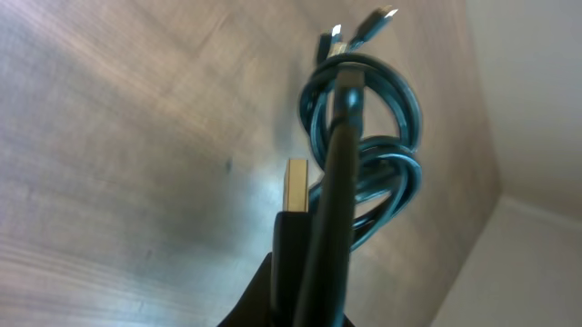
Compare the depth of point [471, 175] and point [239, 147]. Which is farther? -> Point [471, 175] is further away.
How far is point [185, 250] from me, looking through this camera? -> It's 27.1 cm away.
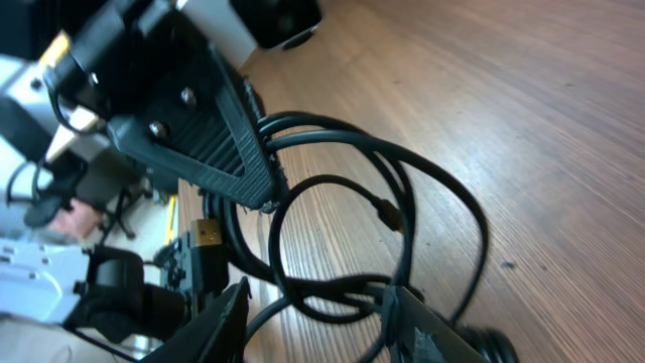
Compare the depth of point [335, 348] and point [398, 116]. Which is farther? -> Point [398, 116] is further away.
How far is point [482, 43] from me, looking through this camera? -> It's 43.9 cm away.
